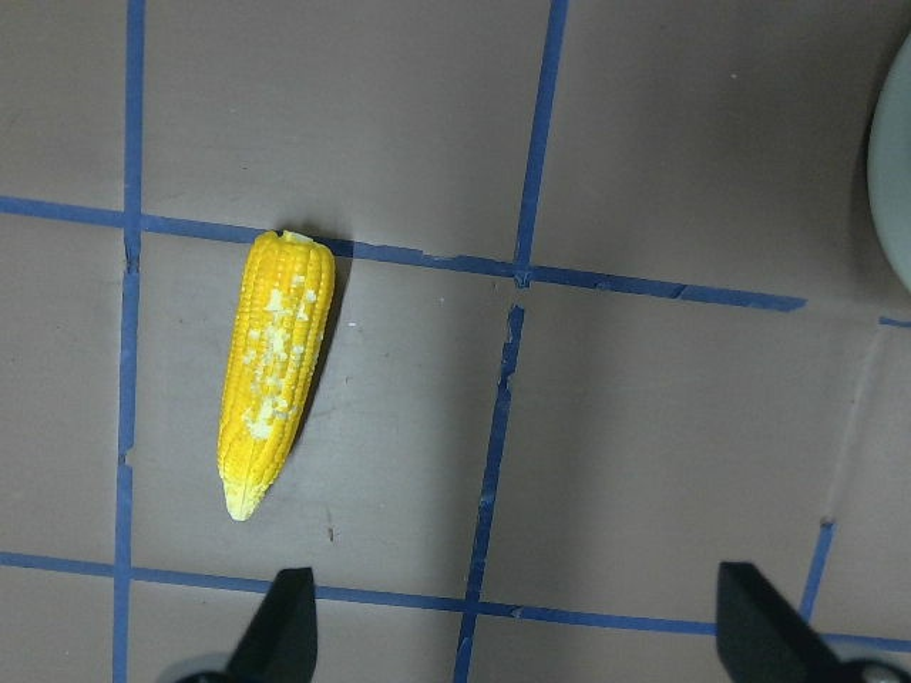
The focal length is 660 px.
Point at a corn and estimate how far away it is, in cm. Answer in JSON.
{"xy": [289, 271], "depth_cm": 36.0}
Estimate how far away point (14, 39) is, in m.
0.370
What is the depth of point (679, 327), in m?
0.421
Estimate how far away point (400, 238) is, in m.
0.403
